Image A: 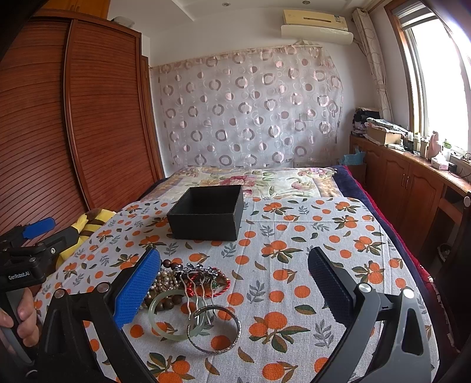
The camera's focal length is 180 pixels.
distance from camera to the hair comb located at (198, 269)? 0.8ft.
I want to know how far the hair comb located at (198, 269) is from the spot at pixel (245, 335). 0.4ft.
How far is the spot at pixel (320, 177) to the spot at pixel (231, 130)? 4.2ft.
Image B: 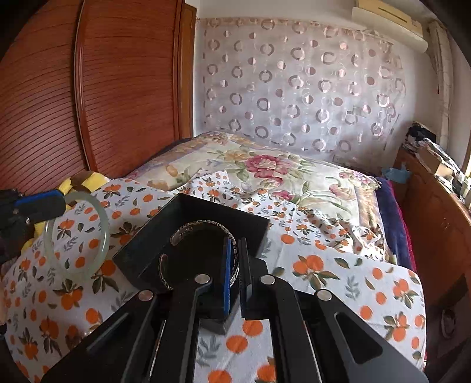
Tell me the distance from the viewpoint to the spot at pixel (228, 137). 4.3ft.
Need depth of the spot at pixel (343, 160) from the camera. 5.6ft.
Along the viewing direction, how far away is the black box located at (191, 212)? 0.8ft.
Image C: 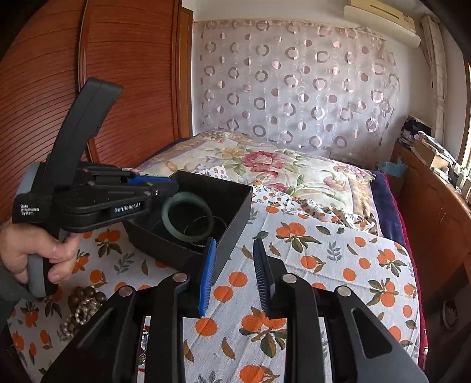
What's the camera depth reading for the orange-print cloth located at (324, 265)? 0.7ft.
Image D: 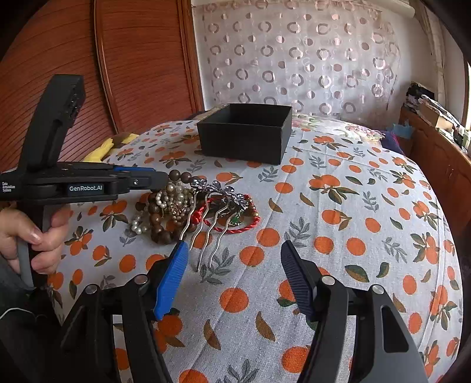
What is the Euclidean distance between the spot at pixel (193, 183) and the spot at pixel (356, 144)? 1.0ft.
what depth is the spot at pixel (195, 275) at 0.5ft.
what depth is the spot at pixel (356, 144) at 0.9ft.
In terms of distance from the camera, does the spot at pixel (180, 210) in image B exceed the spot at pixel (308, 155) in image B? No.
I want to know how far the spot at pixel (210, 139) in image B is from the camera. 4.2ft.
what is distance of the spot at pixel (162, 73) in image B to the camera 2.9ft.
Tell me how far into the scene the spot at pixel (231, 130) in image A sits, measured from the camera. 6.9ft.
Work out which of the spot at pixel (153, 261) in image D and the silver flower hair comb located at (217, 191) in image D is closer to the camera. The spot at pixel (153, 261) in image D.
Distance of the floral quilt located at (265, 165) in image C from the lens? 3.5ft.
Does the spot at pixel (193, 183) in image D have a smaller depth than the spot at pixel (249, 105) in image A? Yes.
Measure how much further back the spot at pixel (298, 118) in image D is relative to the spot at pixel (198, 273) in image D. 3.3ft.
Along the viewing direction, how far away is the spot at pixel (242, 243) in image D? 0.5ft.
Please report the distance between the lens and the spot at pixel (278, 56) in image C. 4.7ft.
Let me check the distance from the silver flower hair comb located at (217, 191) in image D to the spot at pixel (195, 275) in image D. 0.3ft.
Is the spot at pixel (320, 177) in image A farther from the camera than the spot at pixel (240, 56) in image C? No.
